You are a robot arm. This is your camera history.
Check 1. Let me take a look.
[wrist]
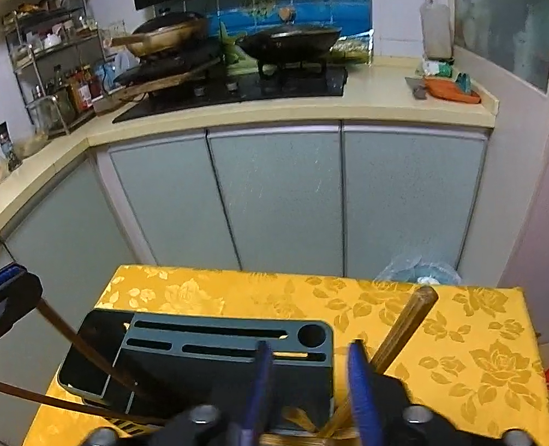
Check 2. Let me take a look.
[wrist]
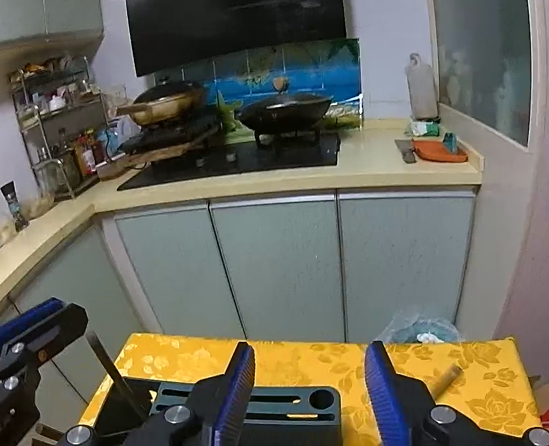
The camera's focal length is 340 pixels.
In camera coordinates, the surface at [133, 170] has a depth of one hundred thirty centimetres.
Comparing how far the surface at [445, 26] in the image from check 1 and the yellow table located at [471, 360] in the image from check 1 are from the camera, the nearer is the yellow table located at [471, 360] in the image from check 1.
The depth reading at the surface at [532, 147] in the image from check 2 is forty-seven centimetres.
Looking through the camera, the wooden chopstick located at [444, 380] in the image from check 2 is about thirty-seven centimetres away.
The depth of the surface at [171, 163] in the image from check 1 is ninety-seven centimetres.
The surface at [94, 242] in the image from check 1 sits one hundred four centimetres from the camera.
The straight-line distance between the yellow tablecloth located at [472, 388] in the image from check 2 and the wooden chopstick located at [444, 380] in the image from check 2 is four centimetres.
